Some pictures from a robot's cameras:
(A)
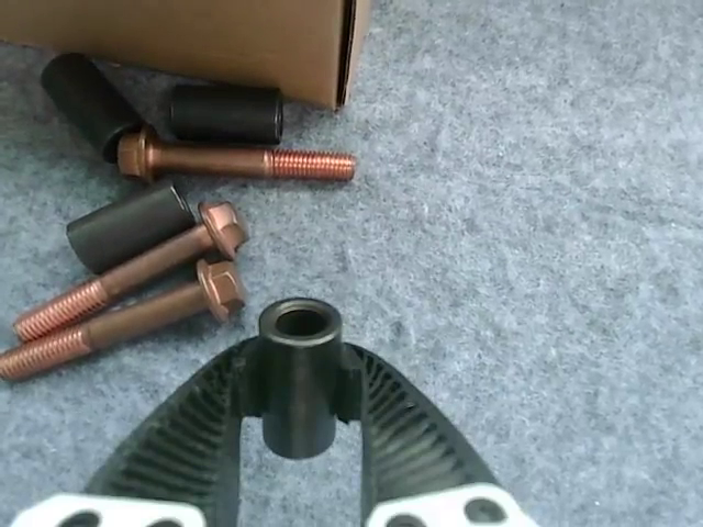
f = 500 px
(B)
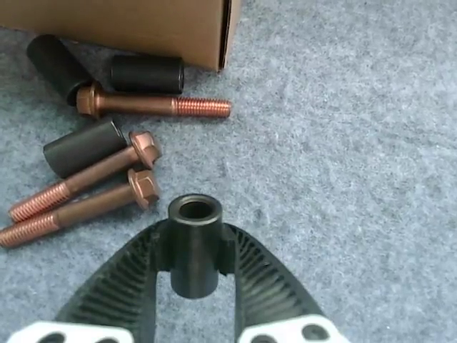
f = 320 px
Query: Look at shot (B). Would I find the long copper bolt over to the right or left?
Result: left
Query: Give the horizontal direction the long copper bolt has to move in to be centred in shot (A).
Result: right
